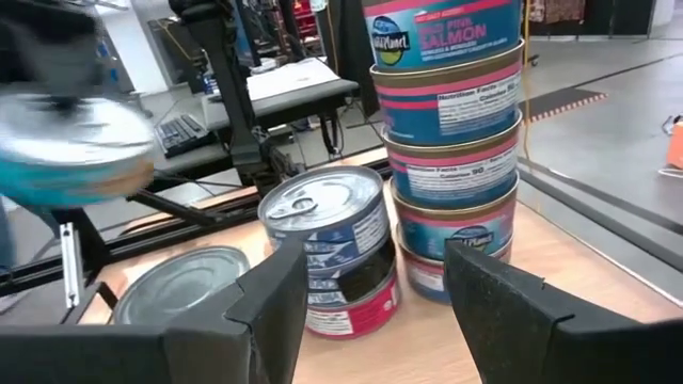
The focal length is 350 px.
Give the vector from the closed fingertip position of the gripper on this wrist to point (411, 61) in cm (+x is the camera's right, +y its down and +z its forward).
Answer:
(2.3, -8.7, 6.8)

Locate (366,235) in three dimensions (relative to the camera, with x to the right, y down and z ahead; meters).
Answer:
(0.013, 0.026, 0.215)

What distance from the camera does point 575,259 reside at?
0.881 ft

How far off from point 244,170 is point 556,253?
0.524m

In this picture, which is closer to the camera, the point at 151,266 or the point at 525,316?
the point at 525,316

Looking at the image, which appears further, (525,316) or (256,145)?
(256,145)

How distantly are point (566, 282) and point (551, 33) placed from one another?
7.003 meters

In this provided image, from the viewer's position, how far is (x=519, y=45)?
0.181 m

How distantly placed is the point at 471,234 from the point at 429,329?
0.251 ft

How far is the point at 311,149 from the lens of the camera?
3122 mm

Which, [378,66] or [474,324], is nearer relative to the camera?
[474,324]

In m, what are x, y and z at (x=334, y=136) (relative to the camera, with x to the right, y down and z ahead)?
(-0.052, -0.265, 1.584)

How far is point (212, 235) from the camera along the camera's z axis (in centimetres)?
70.3

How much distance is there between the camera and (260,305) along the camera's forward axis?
2.58 inches

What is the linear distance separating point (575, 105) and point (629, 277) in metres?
3.778

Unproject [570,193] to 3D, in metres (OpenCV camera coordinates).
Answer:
(1.343, -0.002, 2.044)

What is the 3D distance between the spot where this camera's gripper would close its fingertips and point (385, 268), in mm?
134

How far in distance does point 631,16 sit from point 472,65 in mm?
6587

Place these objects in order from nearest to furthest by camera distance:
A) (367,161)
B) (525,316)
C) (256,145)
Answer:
(525,316)
(256,145)
(367,161)

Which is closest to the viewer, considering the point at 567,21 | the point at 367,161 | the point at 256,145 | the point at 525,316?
the point at 525,316

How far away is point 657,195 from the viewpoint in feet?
6.367

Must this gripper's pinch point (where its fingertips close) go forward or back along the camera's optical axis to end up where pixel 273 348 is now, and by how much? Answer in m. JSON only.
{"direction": "back", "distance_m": 0.036}

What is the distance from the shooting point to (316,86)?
43.19 inches

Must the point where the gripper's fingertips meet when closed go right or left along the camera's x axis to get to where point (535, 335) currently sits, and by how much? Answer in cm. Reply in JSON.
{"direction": "right", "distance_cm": 2.4}

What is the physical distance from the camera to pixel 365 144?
331.5 centimetres

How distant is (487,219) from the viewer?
21.5 centimetres

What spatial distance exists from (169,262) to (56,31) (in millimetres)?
165
